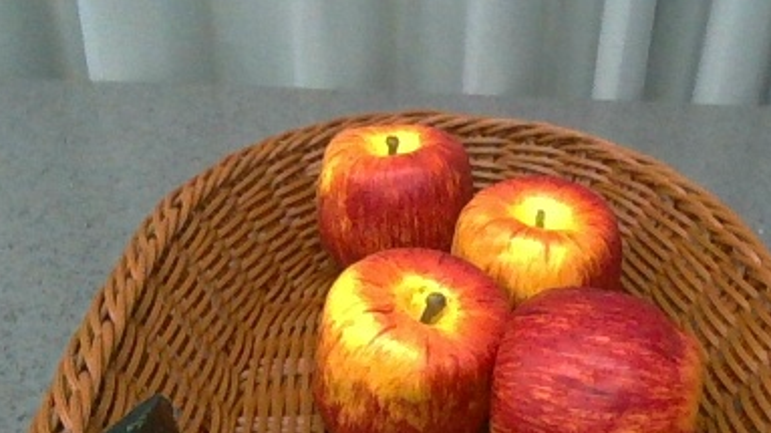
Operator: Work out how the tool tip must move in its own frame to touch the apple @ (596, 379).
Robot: right by 37 mm, down by 81 mm, forward by 96 mm
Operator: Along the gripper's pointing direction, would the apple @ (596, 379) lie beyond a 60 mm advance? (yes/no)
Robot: yes
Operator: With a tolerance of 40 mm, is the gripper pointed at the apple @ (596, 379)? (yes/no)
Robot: no
